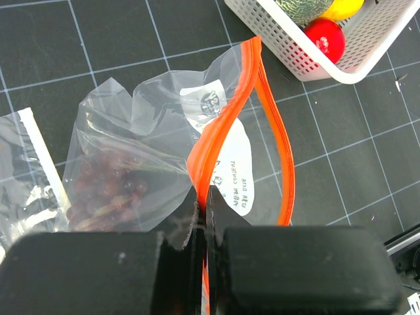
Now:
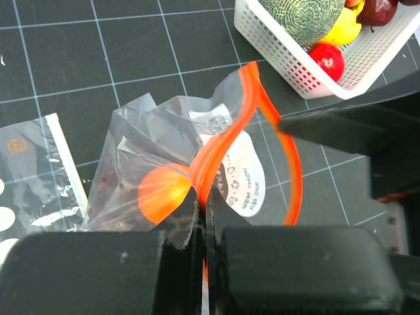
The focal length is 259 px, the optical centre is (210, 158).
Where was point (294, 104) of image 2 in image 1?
[291, 87]
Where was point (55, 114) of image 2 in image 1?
[29, 109]
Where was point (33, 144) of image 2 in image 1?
[8, 142]
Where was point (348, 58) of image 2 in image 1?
[349, 33]
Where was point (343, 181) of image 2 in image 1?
[342, 168]
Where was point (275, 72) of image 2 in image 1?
[270, 52]
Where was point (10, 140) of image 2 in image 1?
out of view
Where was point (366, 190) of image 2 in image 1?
[365, 176]
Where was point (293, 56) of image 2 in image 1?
[288, 36]
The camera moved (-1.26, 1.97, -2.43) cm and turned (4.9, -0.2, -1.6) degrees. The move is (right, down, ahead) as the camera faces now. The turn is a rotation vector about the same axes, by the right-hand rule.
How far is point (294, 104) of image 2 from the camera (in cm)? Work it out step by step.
Same point in image 1: (291, 87)
Lens distortion: small
Without the rotation = (291, 87) rotated by (-4.9, 0.2, 1.6) degrees = (292, 112)
Disparity in y = 112 − 104 = 8 px, too small to triangulate
Estimated depth ≈ 45.9 cm
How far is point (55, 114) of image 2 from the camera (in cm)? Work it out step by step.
Same point in image 1: (29, 109)
Lens distortion: small
Without the rotation = (29, 109) rotated by (-4.9, 0.2, 1.6) degrees = (34, 127)
Disparity in x = 34 − 55 = -21 px
Pixels from centre = 34 − 210 = -176 px
Depth = (focal length × move right − pixels from centre × move ahead) ÷ disparity = (259 × (-1.26) − (-176) × (-2.43)) ÷ (-21) = (-326.34 − 427.68) ÷ (-21) = -754.02 ÷ (-21) = 35.9 cm
